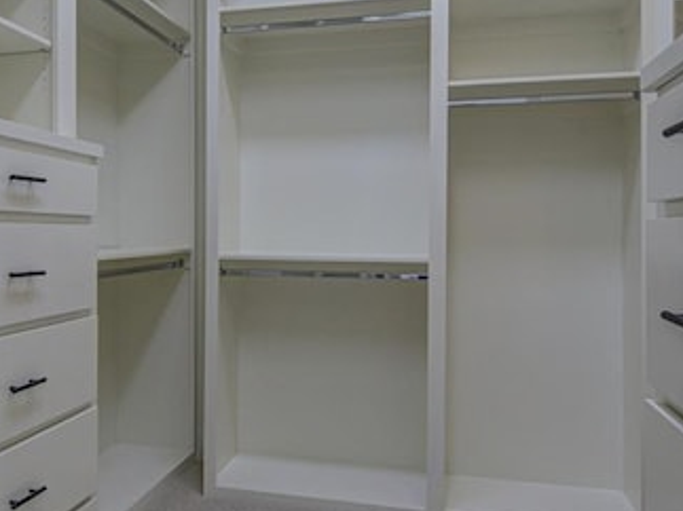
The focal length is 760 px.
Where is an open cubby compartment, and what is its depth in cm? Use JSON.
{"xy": [544, 313], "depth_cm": 287.8}
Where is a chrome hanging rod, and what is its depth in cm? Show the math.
Pixel: (326, 22)
Edge pixels: (220, 30), (430, 15)
Span in pixels = √((430 − 220)² + (30 − 15)²) = 211 px
Real span ≈ 77.3 cm
Depth = focal length × real span ÷ span in pixels = 760 × 77.3 ÷ 211 = 278.4 cm
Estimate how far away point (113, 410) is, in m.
3.319
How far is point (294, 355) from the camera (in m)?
3.134
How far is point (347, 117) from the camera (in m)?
3.036
